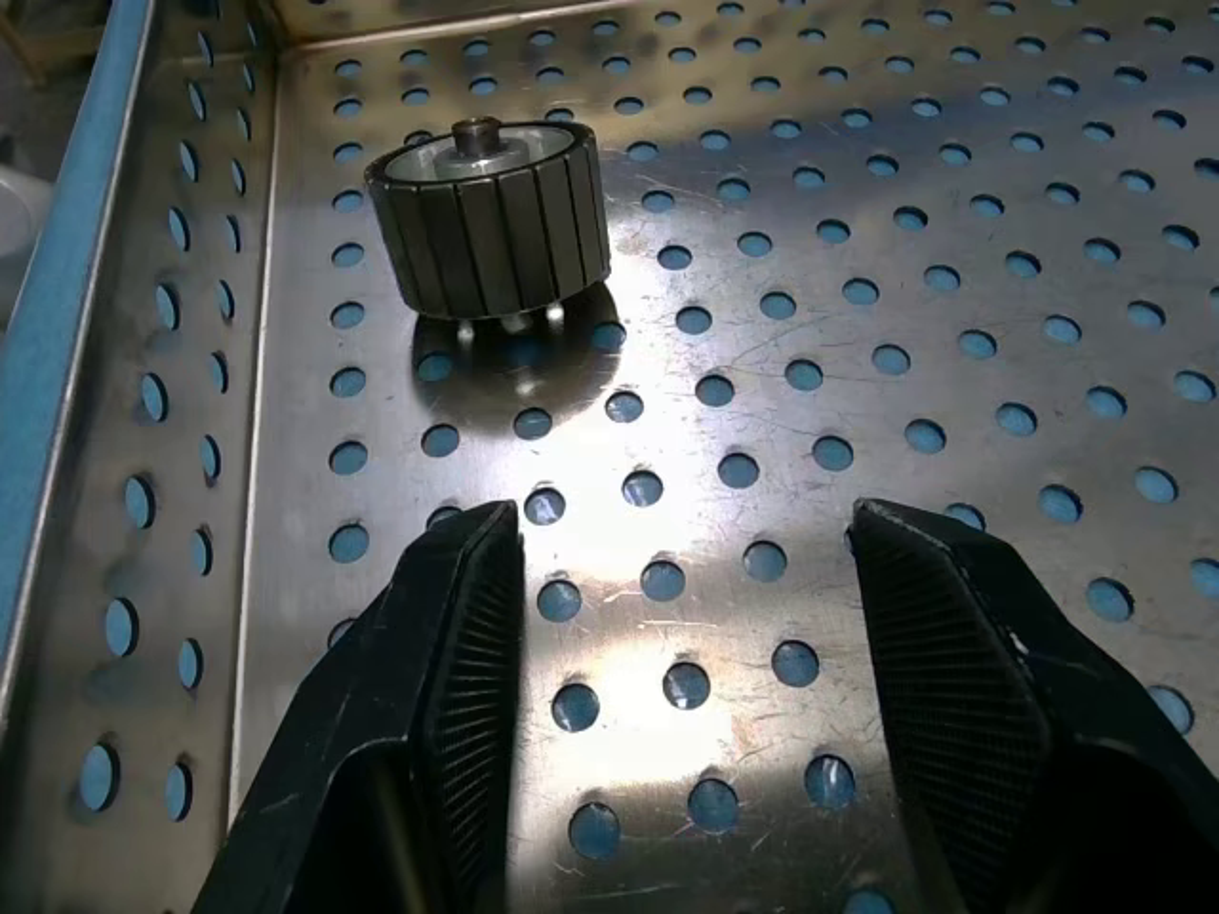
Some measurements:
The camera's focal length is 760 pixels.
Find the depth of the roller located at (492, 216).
Roughly 11.7 centimetres
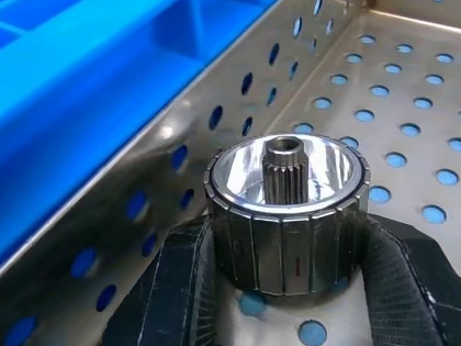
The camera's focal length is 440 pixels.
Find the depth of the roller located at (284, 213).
Roughly 8.4 centimetres
